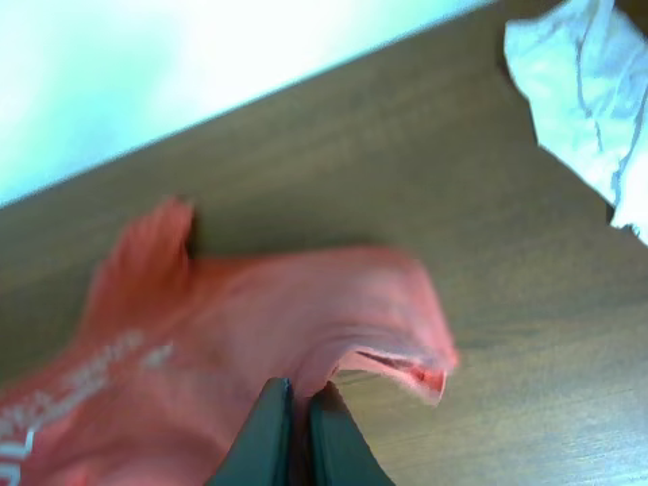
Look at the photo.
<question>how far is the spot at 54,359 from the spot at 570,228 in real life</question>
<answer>~0.695 m</answer>
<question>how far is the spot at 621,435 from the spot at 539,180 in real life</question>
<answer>~0.278 m</answer>
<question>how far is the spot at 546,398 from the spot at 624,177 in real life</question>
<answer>~0.254 m</answer>
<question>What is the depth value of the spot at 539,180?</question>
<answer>~0.527 m</answer>
